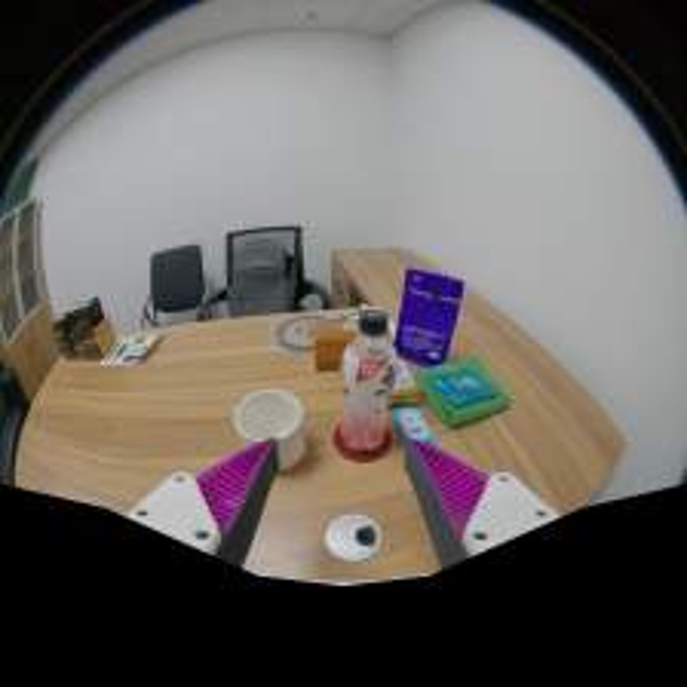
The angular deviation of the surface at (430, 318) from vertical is 11 degrees.
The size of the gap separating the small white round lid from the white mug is 9.1 cm.
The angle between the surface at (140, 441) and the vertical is 90 degrees.
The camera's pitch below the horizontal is 33 degrees.
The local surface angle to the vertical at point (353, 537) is 89 degrees.
